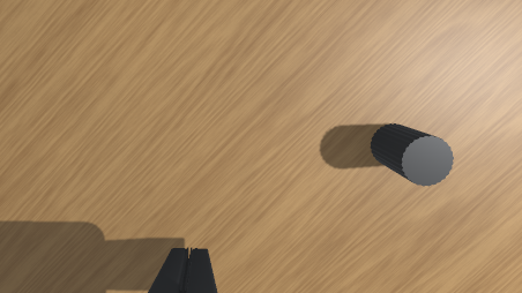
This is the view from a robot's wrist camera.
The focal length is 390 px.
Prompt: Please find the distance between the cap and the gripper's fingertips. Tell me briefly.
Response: 9.1 cm in a straight line.

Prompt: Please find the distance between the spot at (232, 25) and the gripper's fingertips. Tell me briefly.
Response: 9.3 cm in a straight line.

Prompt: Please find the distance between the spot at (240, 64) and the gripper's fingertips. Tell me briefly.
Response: 8.0 cm in a straight line.

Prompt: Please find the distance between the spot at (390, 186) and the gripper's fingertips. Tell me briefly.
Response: 8.7 cm in a straight line.

